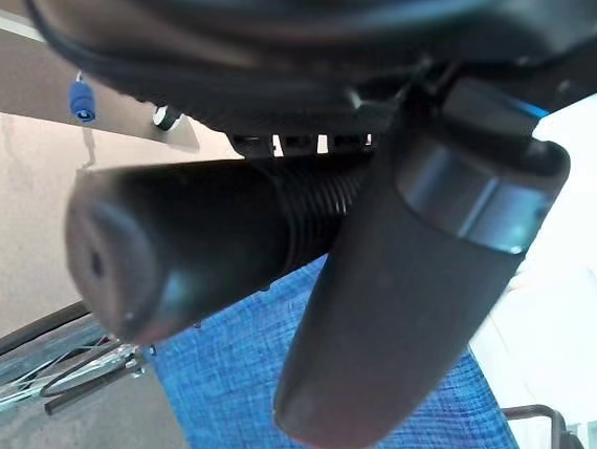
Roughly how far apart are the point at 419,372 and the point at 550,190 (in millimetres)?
40

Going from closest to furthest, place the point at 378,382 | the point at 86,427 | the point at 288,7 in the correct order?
the point at 288,7 → the point at 378,382 → the point at 86,427

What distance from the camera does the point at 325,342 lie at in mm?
65

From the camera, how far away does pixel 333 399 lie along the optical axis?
0.068m

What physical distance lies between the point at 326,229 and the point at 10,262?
0.671 m

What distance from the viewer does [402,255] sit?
53 millimetres

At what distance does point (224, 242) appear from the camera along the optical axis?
62 mm

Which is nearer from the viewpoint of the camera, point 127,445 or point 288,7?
point 288,7

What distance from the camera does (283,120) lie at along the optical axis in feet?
0.228

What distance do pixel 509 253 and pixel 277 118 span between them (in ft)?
0.163

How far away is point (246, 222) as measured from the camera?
66mm

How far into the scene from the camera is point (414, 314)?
0.183ft

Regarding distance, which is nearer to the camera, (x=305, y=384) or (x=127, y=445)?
(x=305, y=384)

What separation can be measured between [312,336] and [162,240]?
0.036 m

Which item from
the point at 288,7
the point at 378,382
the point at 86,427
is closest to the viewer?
the point at 288,7

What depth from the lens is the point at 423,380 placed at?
0.061 m

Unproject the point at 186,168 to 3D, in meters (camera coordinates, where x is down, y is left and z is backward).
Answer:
(-0.012, 0.023, -0.068)

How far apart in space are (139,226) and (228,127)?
0.117 feet

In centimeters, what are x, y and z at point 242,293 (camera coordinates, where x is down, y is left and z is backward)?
(1.5, 1.2, -6.7)

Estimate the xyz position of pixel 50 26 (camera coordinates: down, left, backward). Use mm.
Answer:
(-28, 35, -47)

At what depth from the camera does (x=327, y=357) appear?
6.5 cm

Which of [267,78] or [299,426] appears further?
[299,426]
